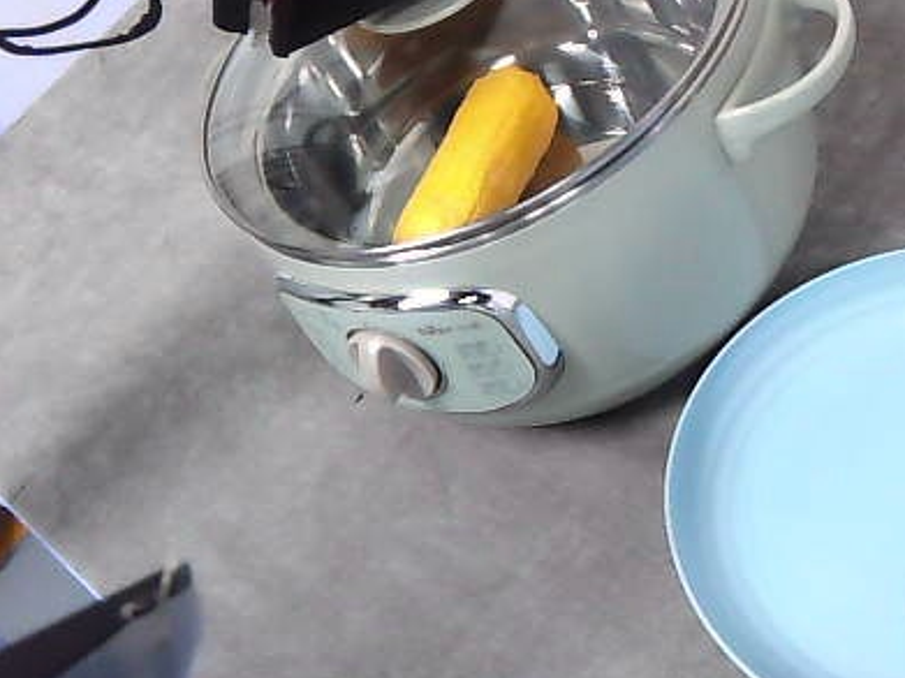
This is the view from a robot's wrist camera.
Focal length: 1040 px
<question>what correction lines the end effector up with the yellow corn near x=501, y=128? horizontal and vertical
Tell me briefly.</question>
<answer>Just 29 mm to the left and 14 mm up.</answer>
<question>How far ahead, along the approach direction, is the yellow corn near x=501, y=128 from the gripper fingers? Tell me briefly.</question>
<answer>357 mm more.</answer>
